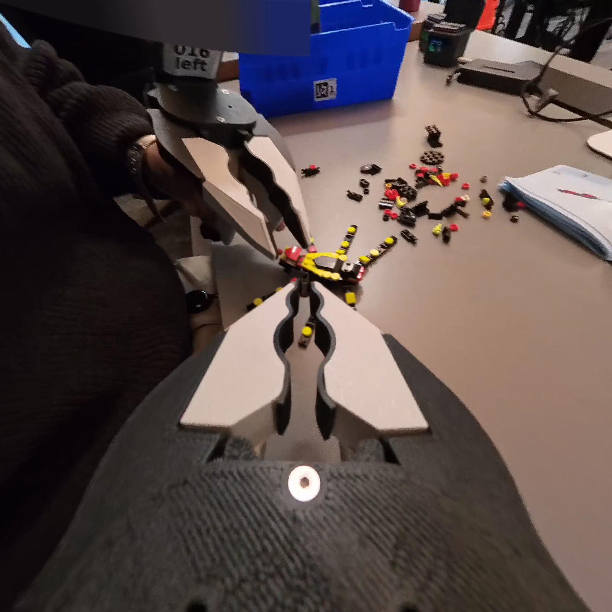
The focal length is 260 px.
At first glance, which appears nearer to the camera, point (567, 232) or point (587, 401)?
point (587, 401)

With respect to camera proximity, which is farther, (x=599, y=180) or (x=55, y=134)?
(x=599, y=180)

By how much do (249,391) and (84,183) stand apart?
0.909ft

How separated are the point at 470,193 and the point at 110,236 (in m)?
0.404

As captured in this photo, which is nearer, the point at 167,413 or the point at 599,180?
the point at 167,413

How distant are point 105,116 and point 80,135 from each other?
3.1cm

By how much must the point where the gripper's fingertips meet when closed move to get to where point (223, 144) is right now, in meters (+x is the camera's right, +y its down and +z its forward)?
(-0.065, -0.113, 0.049)

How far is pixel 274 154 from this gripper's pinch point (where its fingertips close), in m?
0.114

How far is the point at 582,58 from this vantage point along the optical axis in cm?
157.7

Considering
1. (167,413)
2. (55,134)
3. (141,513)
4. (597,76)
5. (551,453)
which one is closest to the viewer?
(141,513)

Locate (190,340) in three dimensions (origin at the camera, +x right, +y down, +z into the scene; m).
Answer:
(-0.120, 0.036, 0.266)

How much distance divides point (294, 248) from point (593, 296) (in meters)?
0.271

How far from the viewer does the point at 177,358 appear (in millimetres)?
225

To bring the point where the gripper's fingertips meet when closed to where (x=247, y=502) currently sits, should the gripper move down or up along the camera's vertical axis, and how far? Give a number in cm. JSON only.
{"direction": "down", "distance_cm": 5.1}

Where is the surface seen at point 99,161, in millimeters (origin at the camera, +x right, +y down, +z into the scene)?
(-207, -146, 258)

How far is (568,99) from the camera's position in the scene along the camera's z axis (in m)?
0.427

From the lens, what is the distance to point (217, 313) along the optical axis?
292 mm

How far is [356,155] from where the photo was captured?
39.0 cm

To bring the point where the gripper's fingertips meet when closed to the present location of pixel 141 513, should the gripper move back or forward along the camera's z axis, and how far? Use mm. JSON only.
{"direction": "back", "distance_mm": 107}

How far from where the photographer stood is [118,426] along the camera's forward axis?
173 millimetres

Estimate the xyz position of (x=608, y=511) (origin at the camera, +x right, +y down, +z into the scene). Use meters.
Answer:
(0.176, 0.120, 0.149)

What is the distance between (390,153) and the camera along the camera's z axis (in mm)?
385

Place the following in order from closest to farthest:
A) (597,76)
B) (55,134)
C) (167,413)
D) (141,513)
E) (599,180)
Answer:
(141,513)
(167,413)
(55,134)
(599,180)
(597,76)

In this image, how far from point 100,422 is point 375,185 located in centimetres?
37.4

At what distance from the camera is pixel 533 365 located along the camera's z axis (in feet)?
0.652

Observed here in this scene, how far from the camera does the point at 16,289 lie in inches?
6.07

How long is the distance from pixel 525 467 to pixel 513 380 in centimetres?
5.8
